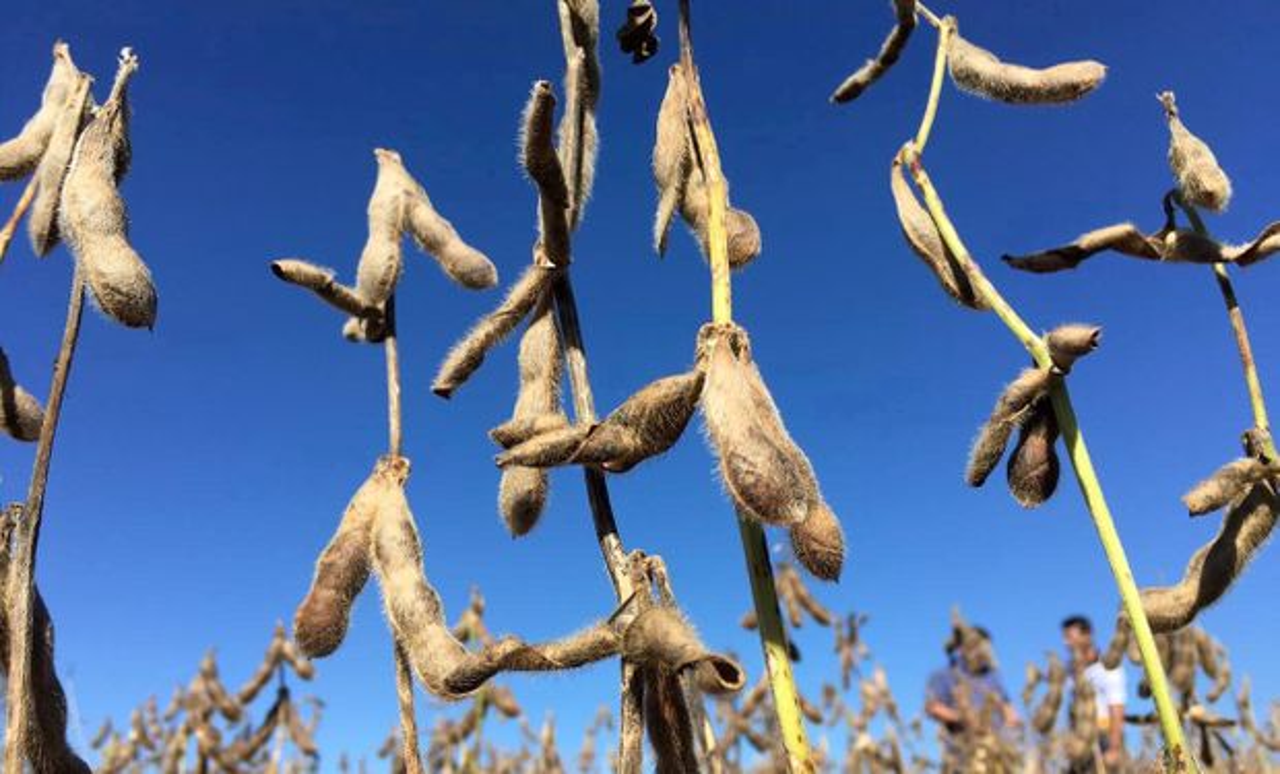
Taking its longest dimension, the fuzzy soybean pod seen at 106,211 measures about 0.047 m.
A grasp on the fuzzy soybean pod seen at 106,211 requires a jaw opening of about 0.012 m.
